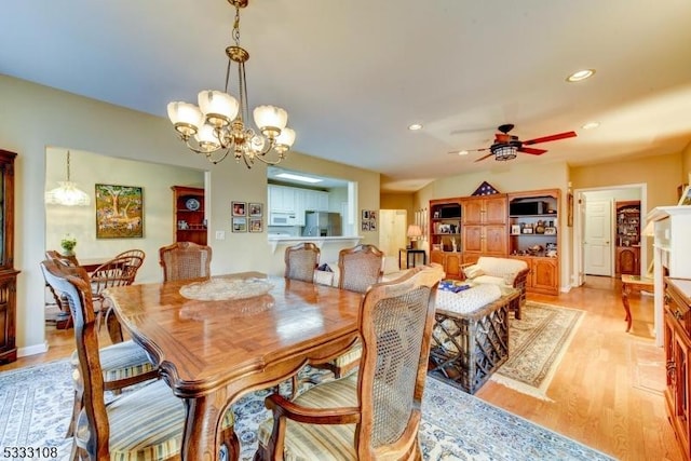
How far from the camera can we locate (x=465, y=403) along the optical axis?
202cm

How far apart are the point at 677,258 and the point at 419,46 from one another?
7.86 ft

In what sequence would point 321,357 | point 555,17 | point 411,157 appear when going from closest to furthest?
point 321,357, point 555,17, point 411,157

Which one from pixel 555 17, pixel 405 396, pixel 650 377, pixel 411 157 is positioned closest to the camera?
pixel 405 396

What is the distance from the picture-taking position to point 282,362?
1.09 m

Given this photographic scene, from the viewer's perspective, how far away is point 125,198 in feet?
16.4

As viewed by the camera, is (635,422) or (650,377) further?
(650,377)

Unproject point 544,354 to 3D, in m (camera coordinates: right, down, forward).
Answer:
(1.93, 1.21, 2.79)

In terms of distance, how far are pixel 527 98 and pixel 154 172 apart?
19.2ft

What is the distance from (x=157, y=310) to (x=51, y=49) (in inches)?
86.4

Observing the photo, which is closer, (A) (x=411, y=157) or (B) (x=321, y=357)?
(B) (x=321, y=357)

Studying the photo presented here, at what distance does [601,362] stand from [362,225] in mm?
4086

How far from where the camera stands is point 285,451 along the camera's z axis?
3.22 ft

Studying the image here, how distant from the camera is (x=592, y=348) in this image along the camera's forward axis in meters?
2.94

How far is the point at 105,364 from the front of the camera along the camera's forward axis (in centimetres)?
149

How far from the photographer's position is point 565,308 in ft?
14.5

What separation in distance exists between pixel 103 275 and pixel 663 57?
571 cm

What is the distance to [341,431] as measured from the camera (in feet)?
3.41

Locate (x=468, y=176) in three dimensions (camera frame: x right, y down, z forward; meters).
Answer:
(2.88, -1.27, 6.76)

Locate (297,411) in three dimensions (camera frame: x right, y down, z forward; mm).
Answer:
(-153, 576, 913)

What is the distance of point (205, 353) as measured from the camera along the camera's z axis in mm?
1014

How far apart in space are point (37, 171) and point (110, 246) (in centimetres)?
260

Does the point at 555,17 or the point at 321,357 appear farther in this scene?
the point at 555,17
